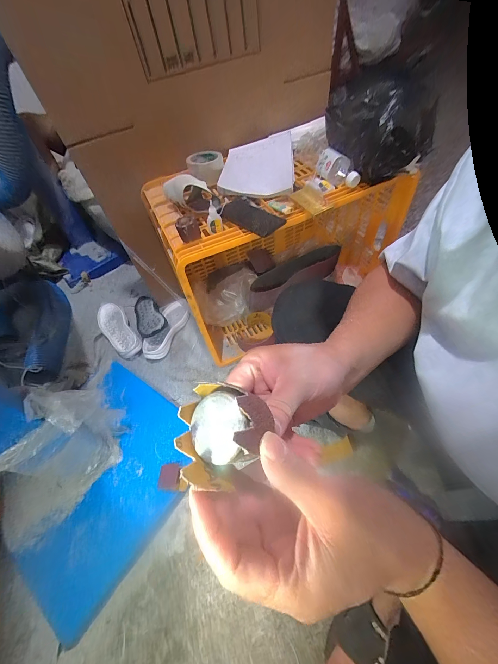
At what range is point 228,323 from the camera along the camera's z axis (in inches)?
37.91

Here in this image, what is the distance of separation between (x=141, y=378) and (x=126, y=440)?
0.220 metres

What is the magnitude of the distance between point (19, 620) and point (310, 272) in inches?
47.21

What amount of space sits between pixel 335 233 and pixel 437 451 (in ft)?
3.018

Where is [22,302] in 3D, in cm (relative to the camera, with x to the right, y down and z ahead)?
(-96.9, -12.7, 116.7)

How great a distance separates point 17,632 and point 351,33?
9.591 ft

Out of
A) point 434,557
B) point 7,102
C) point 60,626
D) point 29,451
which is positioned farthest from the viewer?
point 7,102

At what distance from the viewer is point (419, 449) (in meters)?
0.505

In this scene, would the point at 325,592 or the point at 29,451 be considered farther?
the point at 29,451

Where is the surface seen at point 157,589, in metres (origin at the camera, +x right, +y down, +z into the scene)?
(-0.209, 0.586, 0.622)

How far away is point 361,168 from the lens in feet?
1.993

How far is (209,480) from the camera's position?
158 millimetres

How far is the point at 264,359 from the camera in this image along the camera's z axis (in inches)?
9.01

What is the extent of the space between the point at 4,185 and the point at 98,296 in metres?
0.516

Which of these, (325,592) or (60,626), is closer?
(325,592)

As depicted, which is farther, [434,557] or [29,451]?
[29,451]

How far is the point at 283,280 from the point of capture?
39.68 inches

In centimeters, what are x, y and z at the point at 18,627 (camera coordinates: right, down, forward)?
(-51.4, 65.9, 60.9)

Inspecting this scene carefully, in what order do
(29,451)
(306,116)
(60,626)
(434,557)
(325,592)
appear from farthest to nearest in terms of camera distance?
(306,116)
(60,626)
(29,451)
(434,557)
(325,592)

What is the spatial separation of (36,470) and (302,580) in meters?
0.707

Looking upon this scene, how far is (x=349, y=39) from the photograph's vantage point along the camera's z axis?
1659 mm

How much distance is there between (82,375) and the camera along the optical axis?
97.3 cm

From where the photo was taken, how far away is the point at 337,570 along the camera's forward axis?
138 mm
